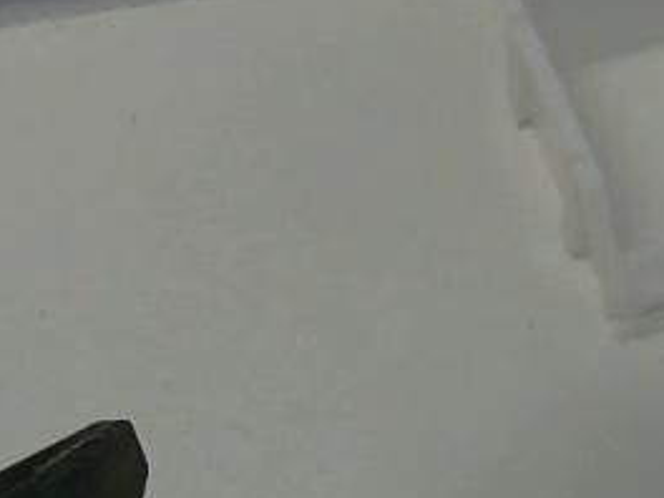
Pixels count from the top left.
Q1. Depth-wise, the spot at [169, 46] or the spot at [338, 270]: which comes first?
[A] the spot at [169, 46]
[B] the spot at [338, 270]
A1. B

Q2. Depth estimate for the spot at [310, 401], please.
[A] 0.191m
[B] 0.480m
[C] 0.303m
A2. B

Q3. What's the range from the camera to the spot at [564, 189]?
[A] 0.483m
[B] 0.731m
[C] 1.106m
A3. A

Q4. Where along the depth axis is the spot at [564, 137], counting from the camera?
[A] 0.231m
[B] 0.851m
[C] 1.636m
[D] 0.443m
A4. D

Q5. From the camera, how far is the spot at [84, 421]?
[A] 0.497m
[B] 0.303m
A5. A

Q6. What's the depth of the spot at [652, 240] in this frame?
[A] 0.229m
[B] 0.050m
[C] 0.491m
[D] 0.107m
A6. C

